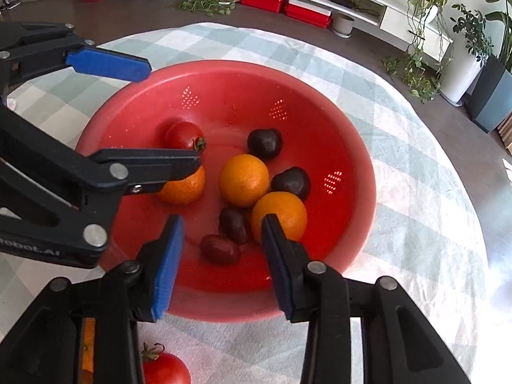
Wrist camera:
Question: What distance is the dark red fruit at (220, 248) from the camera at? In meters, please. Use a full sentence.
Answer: In camera coordinates, the dark red fruit at (220, 248) has a depth of 0.149 m.

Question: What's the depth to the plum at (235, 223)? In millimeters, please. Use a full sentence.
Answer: From where the picture was taken, the plum at (235, 223) is about 159 mm away.

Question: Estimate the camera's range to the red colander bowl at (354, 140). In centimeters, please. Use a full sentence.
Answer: The range from the camera to the red colander bowl at (354, 140) is 15.5 cm.

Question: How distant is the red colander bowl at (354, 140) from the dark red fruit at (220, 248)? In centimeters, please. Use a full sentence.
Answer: As the crow flies, the dark red fruit at (220, 248) to the red colander bowl at (354, 140) is 11.7 cm.

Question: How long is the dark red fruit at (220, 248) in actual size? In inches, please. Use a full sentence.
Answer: The physical length of the dark red fruit at (220, 248) comes to roughly 1.1 in.

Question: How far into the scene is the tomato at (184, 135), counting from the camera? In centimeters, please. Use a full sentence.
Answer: In camera coordinates, the tomato at (184, 135) has a depth of 19.2 cm.

